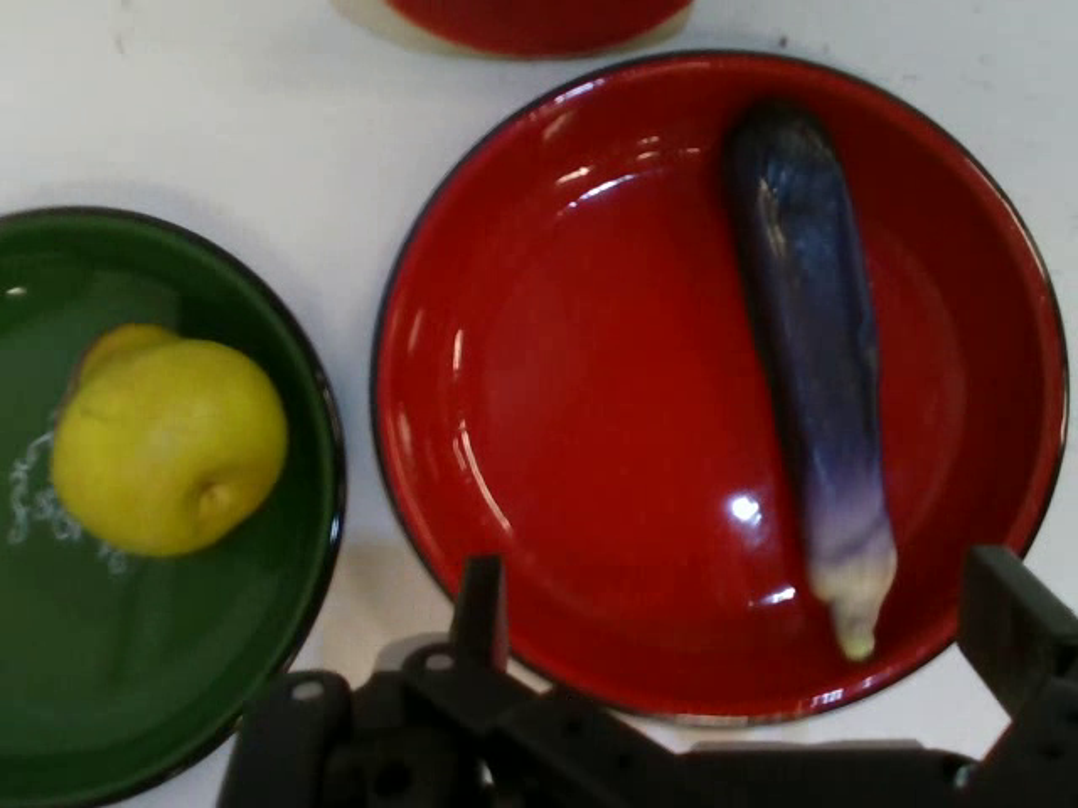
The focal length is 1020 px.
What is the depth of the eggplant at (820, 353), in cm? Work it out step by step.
True size ~ 19.3 cm
Edge pixels: (768, 101), (877, 622)
Apparent size = sqrt((877 - 768)**2 + (622 - 101)**2) = 532 px
Depth = focal length * true size / apparent size = 1020 * 19.3 / 532 = 37.0 cm
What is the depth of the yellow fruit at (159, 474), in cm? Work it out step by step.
True size ~ 7.9 cm
Edge pixels: (133, 555), (205, 341)
Apparent size = sqrt((205 - 133)**2 + (555 - 341)**2) = 226 px
Depth = focal length * true size / apparent size = 1020 * 7.9 / 226 = 35.7 cm
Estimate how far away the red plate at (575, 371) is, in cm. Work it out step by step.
True size ~ 23.8 cm
Edge pixels: (721, 53), (721, 719)
Apparent size = 719 - 53 = 666 px
Depth = focal length * true size / apparent size = 1020 * 23.8 / 666 = 36.5 cm
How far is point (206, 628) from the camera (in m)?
0.39
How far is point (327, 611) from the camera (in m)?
0.39
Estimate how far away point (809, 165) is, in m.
0.37
